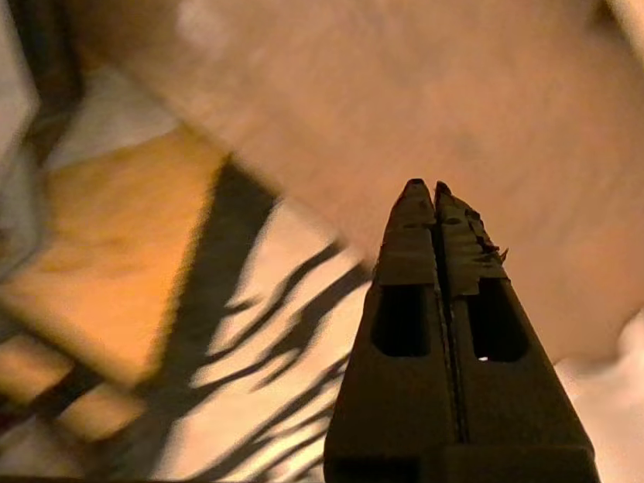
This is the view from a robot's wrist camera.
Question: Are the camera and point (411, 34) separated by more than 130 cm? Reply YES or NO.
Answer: NO.

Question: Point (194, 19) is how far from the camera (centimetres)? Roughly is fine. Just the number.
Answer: 56

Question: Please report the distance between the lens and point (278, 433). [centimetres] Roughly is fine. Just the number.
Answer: 92

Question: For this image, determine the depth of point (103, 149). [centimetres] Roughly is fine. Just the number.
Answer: 64

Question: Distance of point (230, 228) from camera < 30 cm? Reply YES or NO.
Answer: NO.

